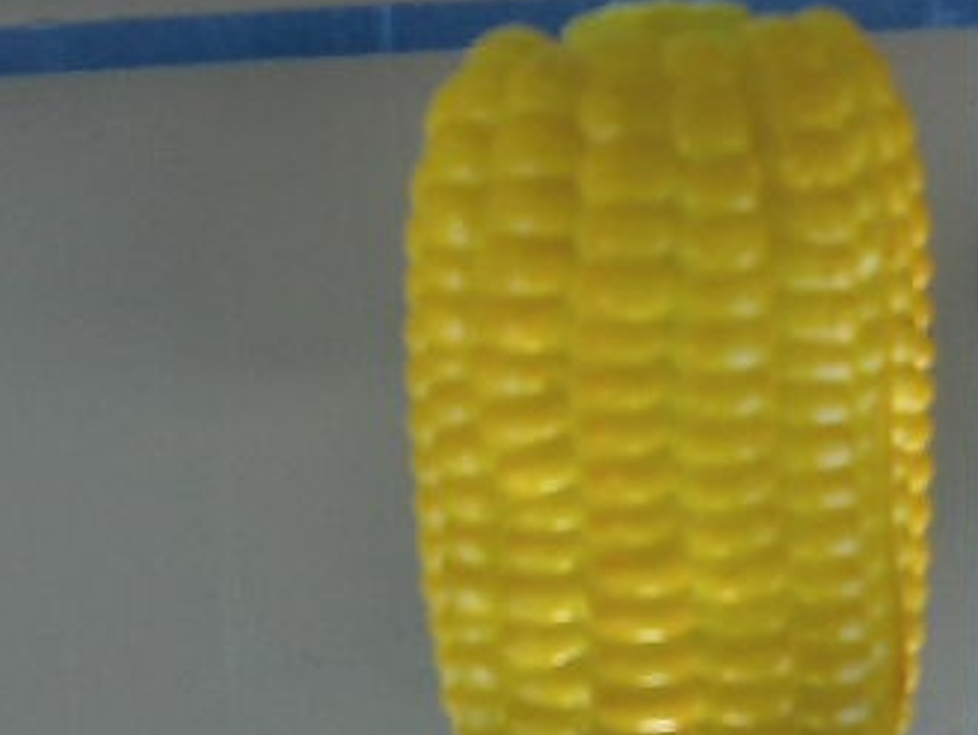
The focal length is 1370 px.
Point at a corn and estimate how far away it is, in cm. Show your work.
Pixel: (671, 303)
Edges: (419, 536), (926, 536)
Size in pixels = 926 - 419 = 507 px
True size: about 4.8 cm
Distance = focal length * true size / size in pixels = 1370 * 4.8 / 507 = 13.0 cm
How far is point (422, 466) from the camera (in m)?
0.130
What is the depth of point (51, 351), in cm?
28.5
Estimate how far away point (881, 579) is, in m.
0.126
